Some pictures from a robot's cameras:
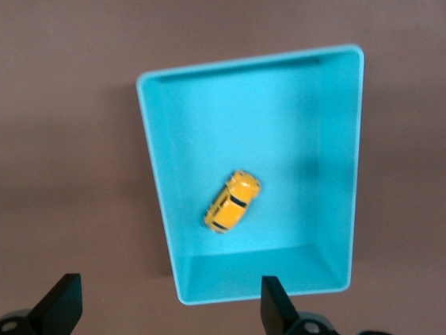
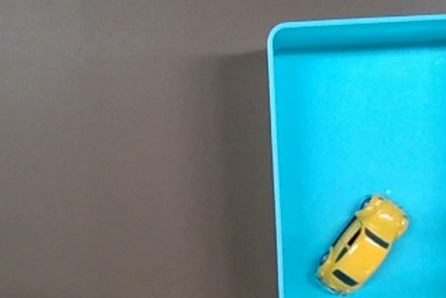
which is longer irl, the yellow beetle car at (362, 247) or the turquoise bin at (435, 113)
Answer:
The turquoise bin.
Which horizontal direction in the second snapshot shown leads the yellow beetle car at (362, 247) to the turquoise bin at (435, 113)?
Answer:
Right.
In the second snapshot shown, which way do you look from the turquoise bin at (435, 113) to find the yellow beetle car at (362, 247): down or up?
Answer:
Down.
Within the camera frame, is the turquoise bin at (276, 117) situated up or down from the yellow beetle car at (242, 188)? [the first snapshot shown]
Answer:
Up.
